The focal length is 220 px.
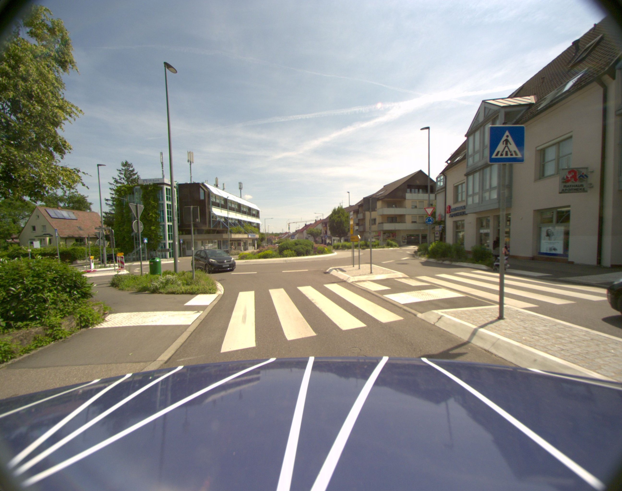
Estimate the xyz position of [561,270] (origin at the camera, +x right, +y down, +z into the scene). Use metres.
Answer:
(10.55, 0.94, 9.24)

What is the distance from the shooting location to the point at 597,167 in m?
8.81

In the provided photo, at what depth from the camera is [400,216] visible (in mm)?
42251

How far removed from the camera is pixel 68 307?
12.7ft

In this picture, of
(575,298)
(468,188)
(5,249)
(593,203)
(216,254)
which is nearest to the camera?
(575,298)

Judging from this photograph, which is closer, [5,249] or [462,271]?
[462,271]

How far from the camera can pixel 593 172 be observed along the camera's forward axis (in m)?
8.90

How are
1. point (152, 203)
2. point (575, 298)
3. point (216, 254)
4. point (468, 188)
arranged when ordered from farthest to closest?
point (152, 203), point (468, 188), point (216, 254), point (575, 298)

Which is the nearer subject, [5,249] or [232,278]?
[232,278]

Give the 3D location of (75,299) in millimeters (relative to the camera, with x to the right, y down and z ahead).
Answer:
(-4532, 989, 4177)

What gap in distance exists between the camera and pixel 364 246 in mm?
37586

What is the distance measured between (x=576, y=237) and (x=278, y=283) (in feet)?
43.5

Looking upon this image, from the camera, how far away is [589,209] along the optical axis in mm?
9091

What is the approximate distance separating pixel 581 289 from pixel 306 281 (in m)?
8.82

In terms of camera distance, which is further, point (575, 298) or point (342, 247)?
point (342, 247)

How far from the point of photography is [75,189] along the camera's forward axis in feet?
16.4

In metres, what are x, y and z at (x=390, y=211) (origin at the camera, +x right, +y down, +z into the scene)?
(14.29, -6.70, 39.72)

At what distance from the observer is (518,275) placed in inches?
347

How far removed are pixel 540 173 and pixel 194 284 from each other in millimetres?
17453

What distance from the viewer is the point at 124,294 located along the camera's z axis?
8.10m

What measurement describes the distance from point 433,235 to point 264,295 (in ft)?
147

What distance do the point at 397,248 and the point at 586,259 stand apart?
26431mm

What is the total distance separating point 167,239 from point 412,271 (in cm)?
3940
